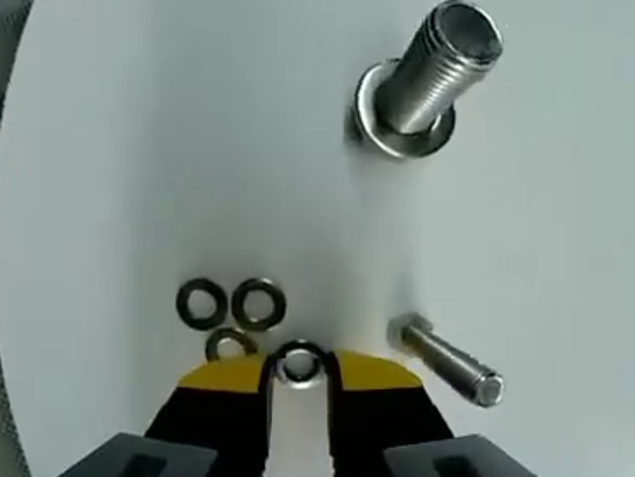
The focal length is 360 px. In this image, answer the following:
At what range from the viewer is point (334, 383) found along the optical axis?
93 millimetres

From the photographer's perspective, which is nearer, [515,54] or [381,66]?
[381,66]

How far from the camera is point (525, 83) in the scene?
0.14m

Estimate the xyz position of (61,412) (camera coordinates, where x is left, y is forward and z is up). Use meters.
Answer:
(0.112, 0.121, -0.084)

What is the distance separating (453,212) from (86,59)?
169 mm

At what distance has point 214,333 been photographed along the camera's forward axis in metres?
0.13

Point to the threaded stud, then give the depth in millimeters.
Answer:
(439,78), 77 millimeters

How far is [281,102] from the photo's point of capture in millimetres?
130

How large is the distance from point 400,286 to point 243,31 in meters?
0.12

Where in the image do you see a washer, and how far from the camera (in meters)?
[300, 360], 0.130 meters

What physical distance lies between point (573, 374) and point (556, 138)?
11.6 centimetres

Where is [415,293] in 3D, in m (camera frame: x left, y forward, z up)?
(-0.037, 0.134, -0.021)

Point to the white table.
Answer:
[604, 124]

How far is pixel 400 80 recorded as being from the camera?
0.09 m

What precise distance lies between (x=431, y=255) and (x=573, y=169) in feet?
0.29

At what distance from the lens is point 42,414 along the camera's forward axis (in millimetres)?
120

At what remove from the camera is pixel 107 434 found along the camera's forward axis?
0.12m

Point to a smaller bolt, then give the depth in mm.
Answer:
(450,360), 91 mm

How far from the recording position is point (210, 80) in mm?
128
